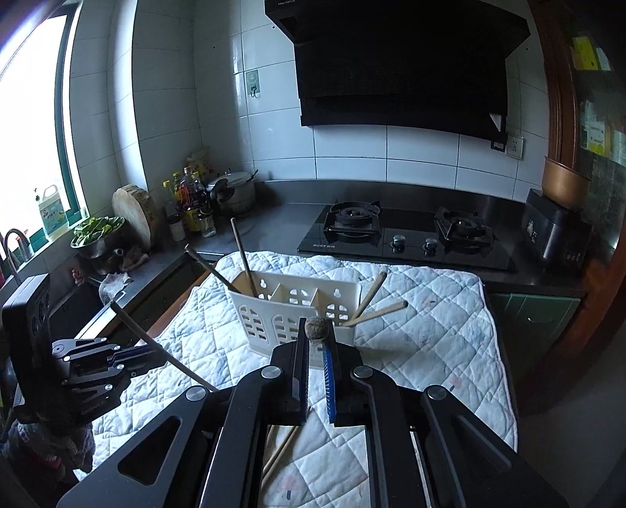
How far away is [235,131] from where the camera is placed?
1.049 metres

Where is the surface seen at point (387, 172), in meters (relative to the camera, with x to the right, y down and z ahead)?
(0.336, -0.419, 0.979)

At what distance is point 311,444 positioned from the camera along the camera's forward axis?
265 mm

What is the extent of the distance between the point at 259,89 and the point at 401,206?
872mm

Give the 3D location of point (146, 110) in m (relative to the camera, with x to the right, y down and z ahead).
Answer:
(-0.739, -0.696, 0.710)

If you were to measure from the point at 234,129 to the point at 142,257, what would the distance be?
76.5cm

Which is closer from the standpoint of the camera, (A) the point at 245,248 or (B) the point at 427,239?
(B) the point at 427,239

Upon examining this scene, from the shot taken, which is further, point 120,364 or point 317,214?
point 317,214

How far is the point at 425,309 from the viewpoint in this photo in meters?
0.467

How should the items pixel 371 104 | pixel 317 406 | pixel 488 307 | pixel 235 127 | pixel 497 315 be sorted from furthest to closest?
pixel 235 127 → pixel 371 104 → pixel 497 315 → pixel 488 307 → pixel 317 406

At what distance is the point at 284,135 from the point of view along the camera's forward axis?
101.1cm

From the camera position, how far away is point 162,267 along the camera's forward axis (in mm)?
746

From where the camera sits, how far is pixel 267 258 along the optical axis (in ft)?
2.268

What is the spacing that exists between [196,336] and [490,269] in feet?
2.694

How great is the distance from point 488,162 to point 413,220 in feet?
1.581

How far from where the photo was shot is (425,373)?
13.49 inches

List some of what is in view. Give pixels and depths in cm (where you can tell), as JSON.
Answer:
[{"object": "cutting board", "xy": [133, 215], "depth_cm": 74.7}, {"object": "gas hob", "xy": [407, 235]}, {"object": "rice cooker", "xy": [556, 231]}, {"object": "pot", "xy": [233, 192], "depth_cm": 98.7}, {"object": "light chopstick", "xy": [316, 328], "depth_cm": 11.1}]

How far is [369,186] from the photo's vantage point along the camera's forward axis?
3.332 ft
